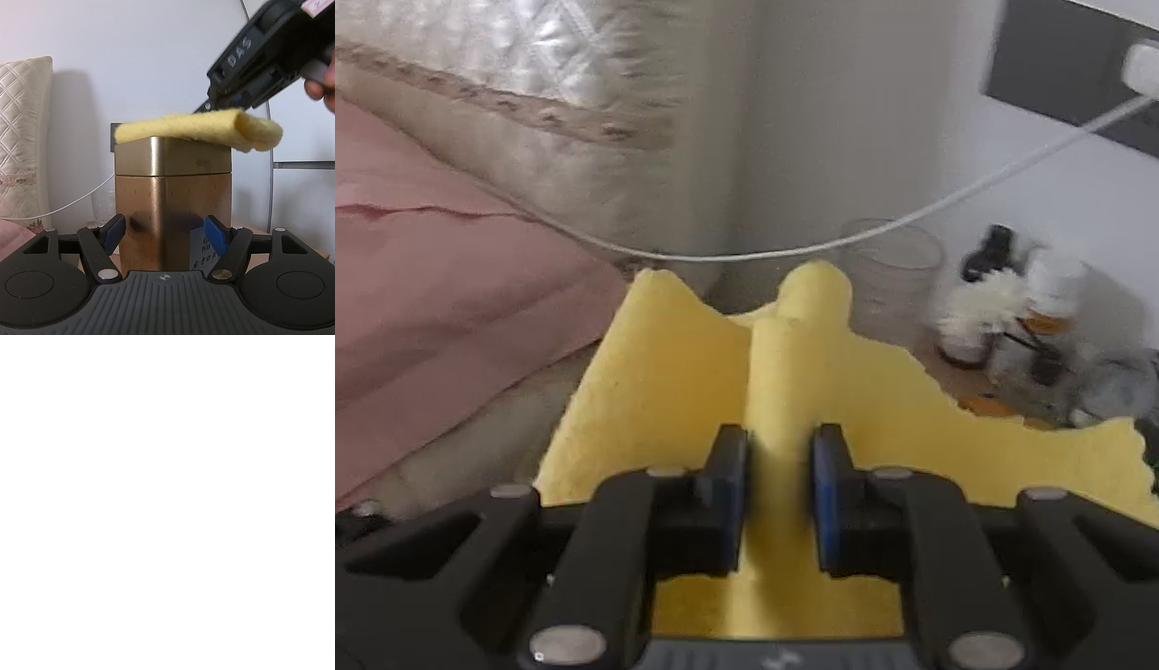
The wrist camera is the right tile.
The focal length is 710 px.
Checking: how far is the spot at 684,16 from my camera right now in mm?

485 mm

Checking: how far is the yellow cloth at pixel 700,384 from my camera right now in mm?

138 mm

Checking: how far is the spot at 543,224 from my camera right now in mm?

544 mm

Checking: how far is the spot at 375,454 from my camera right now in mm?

388 mm

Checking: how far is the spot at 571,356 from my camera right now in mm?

526 mm

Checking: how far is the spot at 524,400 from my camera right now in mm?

486 mm

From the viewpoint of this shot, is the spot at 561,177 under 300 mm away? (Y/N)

N

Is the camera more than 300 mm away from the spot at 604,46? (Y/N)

Y

